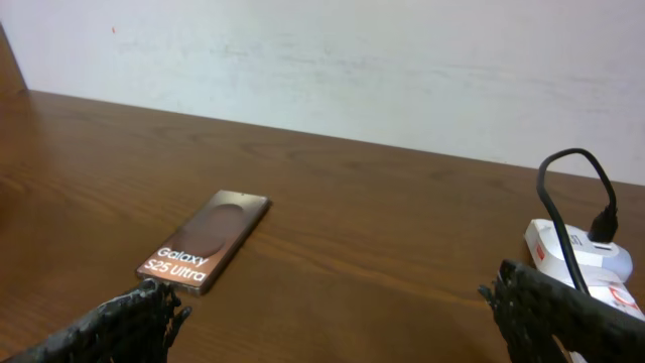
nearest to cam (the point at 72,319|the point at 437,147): The point at 72,319.
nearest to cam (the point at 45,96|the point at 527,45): The point at 527,45.
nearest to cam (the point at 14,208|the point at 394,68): The point at 14,208.
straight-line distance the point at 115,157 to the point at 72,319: 328mm.
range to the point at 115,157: 538mm.
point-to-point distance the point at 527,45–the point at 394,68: 194mm.
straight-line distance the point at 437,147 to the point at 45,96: 945mm.
